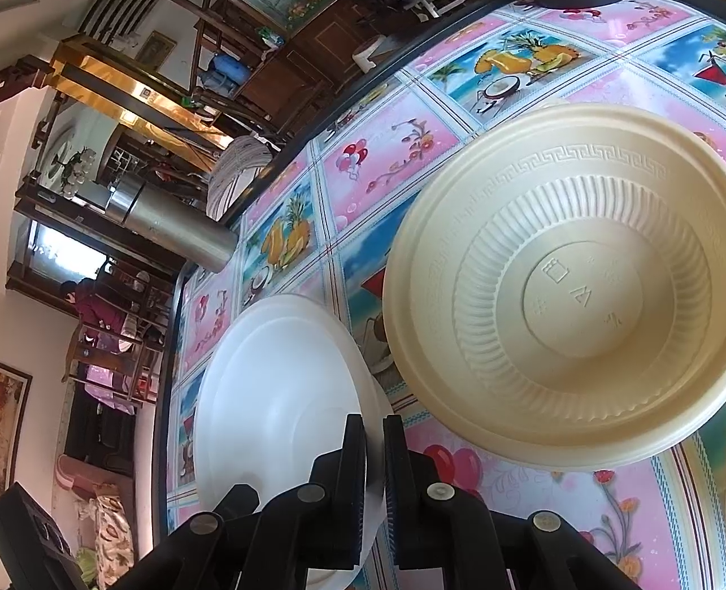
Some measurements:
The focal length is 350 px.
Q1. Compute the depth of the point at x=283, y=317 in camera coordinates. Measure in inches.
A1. 6.6 in.

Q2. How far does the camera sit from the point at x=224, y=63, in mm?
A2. 2201 mm.

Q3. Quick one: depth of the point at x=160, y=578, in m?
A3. 0.042 m.

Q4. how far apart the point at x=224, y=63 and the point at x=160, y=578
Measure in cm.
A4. 311.0 cm.

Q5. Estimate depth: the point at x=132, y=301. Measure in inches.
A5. 101.8 in.

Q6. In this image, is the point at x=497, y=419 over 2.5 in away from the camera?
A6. Yes.

